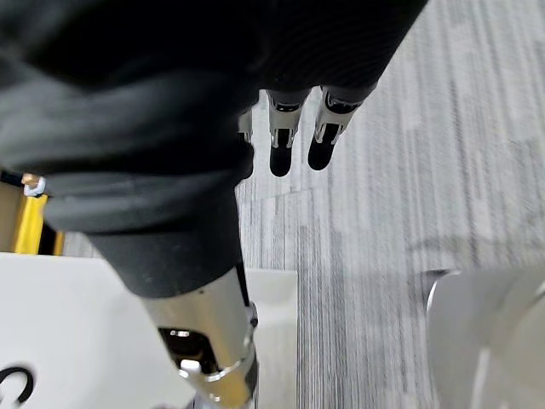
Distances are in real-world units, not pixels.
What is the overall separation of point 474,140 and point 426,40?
0.234 meters

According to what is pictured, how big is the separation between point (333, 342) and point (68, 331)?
0.482 m

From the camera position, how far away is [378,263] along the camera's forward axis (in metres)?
0.517

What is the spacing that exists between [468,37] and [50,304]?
764 millimetres

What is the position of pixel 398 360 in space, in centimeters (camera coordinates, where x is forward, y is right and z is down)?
(46.9, 24.5, 27.0)

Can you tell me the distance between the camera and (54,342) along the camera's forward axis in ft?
0.823

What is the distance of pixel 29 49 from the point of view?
37mm

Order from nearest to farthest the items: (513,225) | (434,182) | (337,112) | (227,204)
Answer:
(227,204) < (337,112) < (513,225) < (434,182)

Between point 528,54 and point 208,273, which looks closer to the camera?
point 208,273

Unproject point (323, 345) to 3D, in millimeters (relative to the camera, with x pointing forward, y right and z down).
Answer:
(567, 128, 290)

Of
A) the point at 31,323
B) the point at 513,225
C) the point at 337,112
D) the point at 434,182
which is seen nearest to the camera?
the point at 337,112

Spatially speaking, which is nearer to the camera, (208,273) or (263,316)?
(208,273)

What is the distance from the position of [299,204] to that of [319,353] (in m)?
0.351

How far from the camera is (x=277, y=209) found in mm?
707

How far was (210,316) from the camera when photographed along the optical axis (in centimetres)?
6.9

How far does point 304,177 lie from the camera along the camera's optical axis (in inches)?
26.06

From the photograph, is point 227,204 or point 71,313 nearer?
point 227,204

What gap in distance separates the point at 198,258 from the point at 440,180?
54.3 centimetres

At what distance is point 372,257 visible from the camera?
0.526 metres

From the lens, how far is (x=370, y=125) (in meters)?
0.567

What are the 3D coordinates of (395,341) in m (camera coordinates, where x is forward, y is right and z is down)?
(0.478, 0.244, 0.237)

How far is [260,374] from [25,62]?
21.71 inches

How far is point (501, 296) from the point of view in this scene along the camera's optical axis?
0.392m
